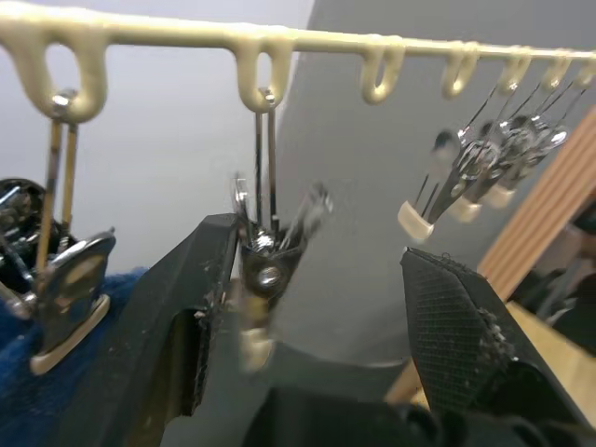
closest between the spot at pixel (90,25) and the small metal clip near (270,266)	the spot at pixel (90,25)
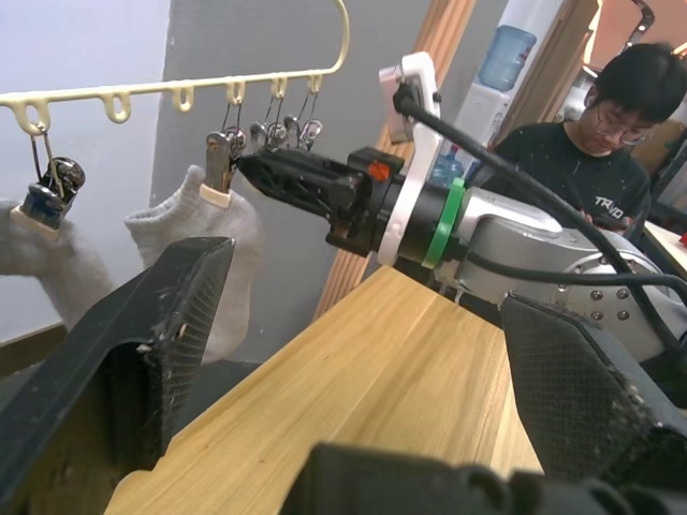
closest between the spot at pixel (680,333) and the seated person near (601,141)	the spot at pixel (680,333)
